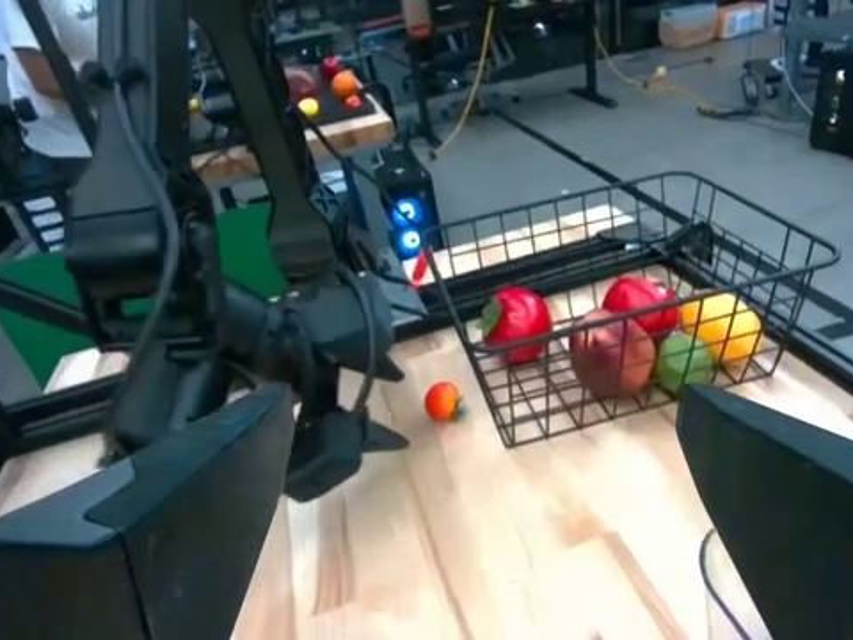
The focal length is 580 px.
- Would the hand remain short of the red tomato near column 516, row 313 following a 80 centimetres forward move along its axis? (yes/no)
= no
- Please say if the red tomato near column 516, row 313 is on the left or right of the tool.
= right
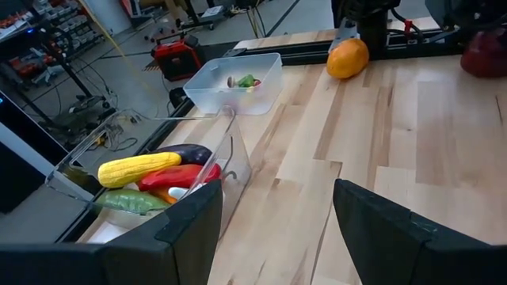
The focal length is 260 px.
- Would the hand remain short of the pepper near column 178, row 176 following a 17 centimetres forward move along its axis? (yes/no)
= yes
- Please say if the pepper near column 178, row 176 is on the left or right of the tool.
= left
